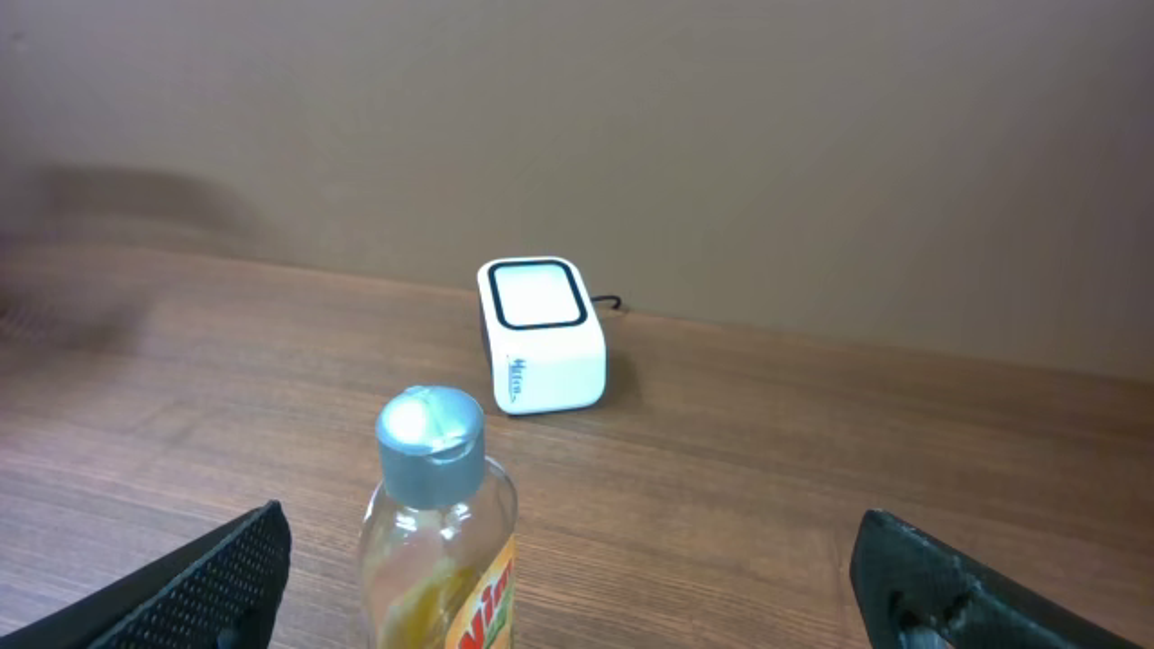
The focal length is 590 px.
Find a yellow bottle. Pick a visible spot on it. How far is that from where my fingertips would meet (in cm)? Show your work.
Where the fingertips would meet: at (569, 538), depth ~ 9.5 cm
Yellow bottle: at (439, 548), depth ~ 17.5 cm
Ahead = object depth - fingertip depth = 17.5 - 9.5 = 8.0 cm
Right of the fingertips ~ -3.9 cm
Down from the fingertips ~ 3.3 cm
Straight-line distance = sqrt(ahead**2 + right**2 + down**2) = sqrt(8.0**2 + (-3.9)**2 + 3.3**2) = 9.5 cm
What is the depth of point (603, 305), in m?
0.646
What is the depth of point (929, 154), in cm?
51.1
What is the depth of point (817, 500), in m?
0.382
